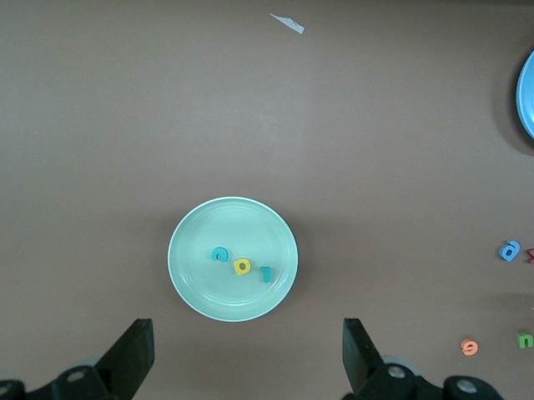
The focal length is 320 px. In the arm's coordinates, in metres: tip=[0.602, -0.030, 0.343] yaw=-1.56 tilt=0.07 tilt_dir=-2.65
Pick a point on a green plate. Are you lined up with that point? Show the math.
Green plate: pixel (187, 275)
Spot straight below the gripper: (255, 211)
Gap right in the image ≈ -0.110 m
Gap up in the image ≈ -0.100 m
Image right, in the arm's axes = (cos(yaw), sin(yaw)) = (cos(-1.56), sin(-1.56)) = (0.011, -1.000)
Image up, in the arm's axes = (-sin(yaw), cos(yaw)) = (1.000, 0.011)
Move = gap right · image right + gap up · image up = -0.110 · (0.011, -1.000) + (-0.100) · (1.000, 0.011) = (-0.101, 0.109) m
Target = tip + move = (0.602, -0.030) + (-0.101, 0.109) = (0.501, 0.079) m
Length of the move = √((-0.101)² + 0.109²) = 0.149 m
Lined up (within 0.02 m)? 0.149 ≥ 0.02, so no
